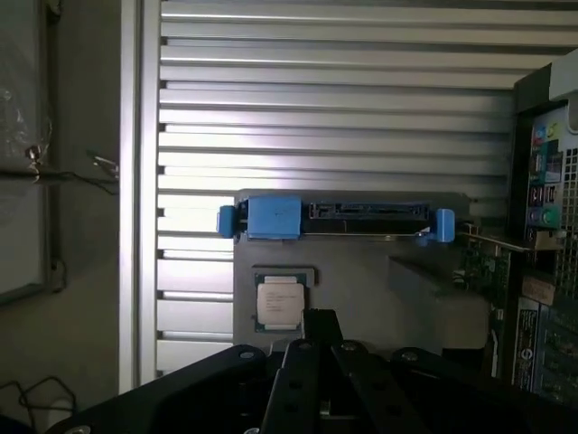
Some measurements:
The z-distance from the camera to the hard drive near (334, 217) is 181 millimetres.
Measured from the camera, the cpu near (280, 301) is 320 millimetres away.
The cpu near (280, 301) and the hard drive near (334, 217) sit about 161 millimetres from each other.
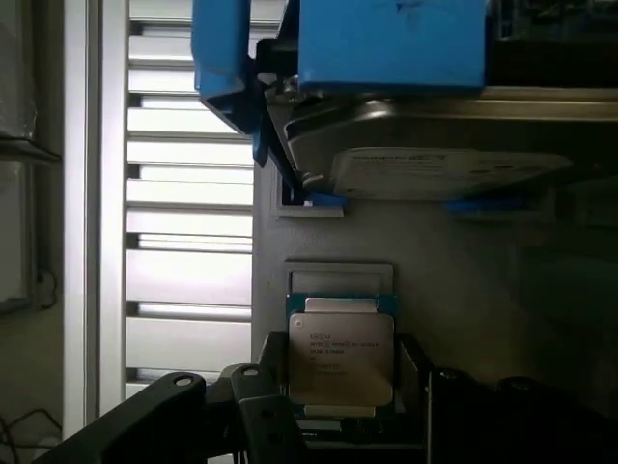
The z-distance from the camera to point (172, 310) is 223 millimetres.
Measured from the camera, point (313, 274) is 200 millimetres away.
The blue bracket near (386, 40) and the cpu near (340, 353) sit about 109 millimetres from each other.
